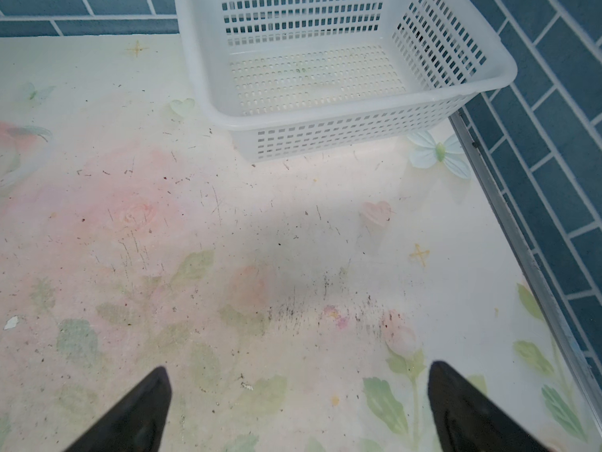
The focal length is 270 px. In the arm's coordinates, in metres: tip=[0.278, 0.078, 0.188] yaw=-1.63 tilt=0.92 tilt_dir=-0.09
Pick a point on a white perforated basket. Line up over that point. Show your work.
White perforated basket: at (321, 118)
Where the gripper would land: (286, 370)
Offset right in the picture ≈ 0.028 m
Offset up in the picture ≈ 0.196 m
Picture right, in the arm's axes = (cos(yaw), sin(yaw)) = (cos(-1.63), sin(-1.63)) = (-0.059, -0.998)
Picture up, in the arm's axes = (-sin(yaw), cos(yaw)) = (0.998, -0.059)
Move = offset right × picture right + offset up × picture up = 0.028 × (-0.059, -0.998) + 0.196 × (0.998, -0.059) = (0.194, -0.040) m
Goal = tip + move = (0.278, 0.078) + (0.194, -0.040) = (0.472, 0.038) m
Distance to move = √(0.194² + (-0.040)²) = 0.198 m
Lined up to begin with (within 0.02 m)? 0.198 ≥ 0.02, so no
